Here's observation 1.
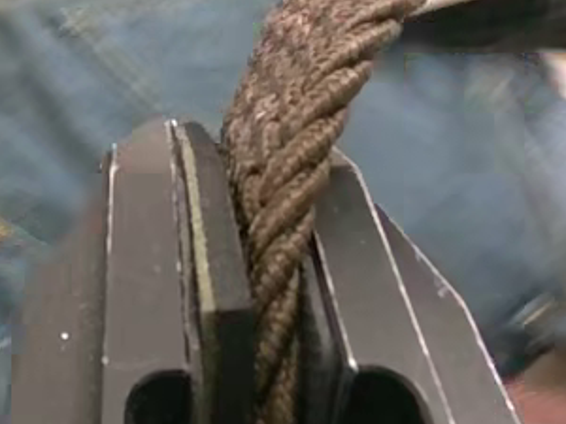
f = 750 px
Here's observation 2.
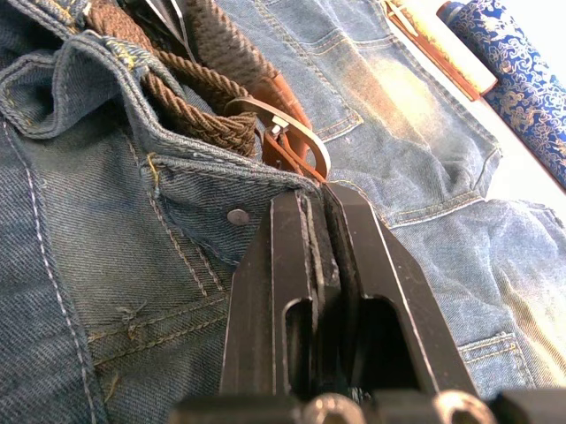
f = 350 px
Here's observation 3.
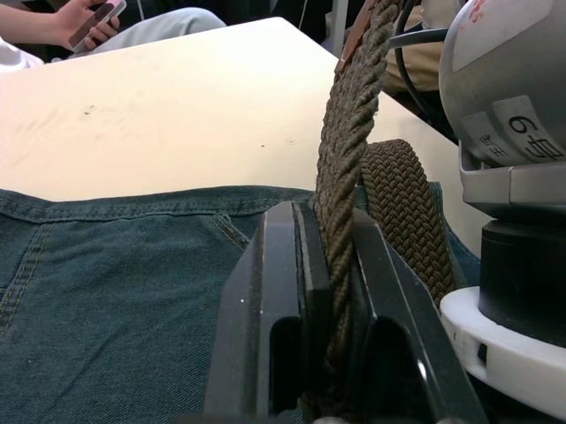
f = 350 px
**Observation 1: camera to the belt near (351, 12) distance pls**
Depth: 7.1 cm.

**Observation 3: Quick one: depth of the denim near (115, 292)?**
20.4 cm.

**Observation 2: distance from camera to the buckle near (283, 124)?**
Estimated at 11.2 cm.

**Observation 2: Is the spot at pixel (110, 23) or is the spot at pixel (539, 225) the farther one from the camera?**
the spot at pixel (539, 225)

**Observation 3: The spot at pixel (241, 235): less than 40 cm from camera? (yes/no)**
Yes

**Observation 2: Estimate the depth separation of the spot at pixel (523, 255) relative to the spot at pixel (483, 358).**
Roughly 10.0 cm.

